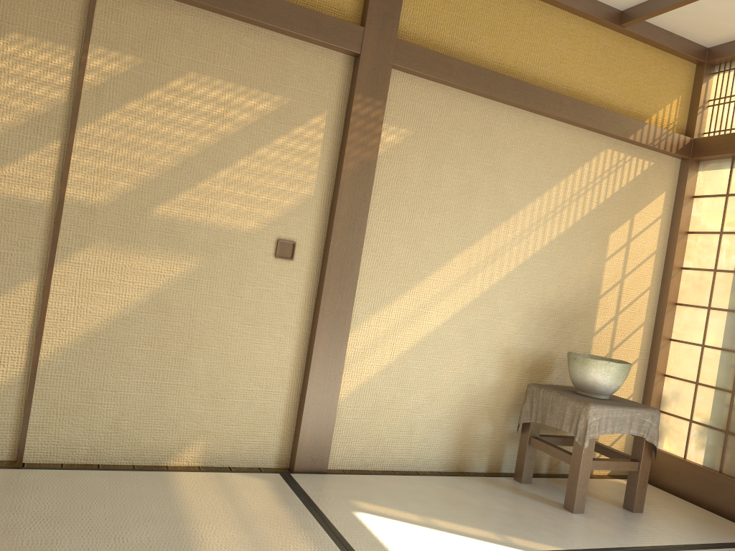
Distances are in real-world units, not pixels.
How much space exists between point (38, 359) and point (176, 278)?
71 cm

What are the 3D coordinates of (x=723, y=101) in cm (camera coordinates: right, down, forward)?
(241, -118, 431)

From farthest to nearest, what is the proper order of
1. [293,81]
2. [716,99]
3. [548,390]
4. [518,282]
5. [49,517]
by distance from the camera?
[716,99] > [518,282] > [548,390] > [293,81] > [49,517]

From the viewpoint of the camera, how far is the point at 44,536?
222 centimetres

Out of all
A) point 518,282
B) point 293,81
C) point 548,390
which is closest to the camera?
point 293,81

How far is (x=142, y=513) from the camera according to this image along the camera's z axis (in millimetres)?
2532

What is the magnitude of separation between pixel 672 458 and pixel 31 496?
3.76 m

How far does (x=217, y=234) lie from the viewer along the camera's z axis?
317 cm

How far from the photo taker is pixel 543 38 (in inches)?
153

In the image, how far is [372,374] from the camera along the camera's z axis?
3.57m

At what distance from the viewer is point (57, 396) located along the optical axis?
9.60 feet

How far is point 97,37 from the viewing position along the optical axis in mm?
2893

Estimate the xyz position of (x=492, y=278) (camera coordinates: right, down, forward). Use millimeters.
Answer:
(759, 20, 3858)

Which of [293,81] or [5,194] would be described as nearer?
[5,194]

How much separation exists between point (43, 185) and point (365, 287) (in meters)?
1.66

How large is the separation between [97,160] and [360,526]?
2.03 m

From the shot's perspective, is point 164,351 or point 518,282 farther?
point 518,282

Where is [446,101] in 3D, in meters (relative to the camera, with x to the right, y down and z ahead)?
(0.45, -1.00, 3.65)

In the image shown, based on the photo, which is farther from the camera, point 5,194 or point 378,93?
point 378,93

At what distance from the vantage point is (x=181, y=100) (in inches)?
120

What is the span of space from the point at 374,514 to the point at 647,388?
2446 millimetres

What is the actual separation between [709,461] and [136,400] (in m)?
3.46

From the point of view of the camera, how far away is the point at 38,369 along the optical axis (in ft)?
9.47
